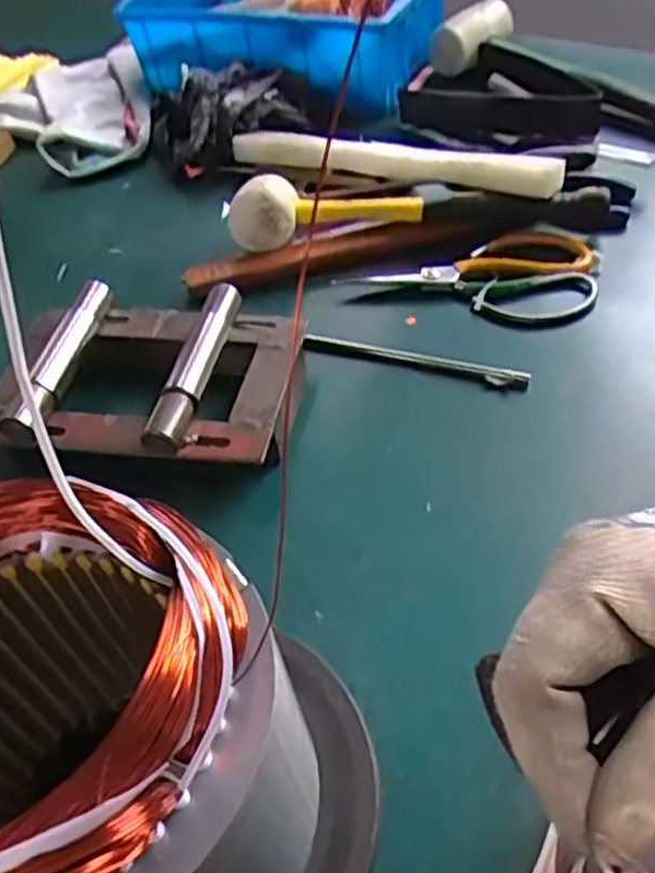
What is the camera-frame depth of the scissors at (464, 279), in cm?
57.7
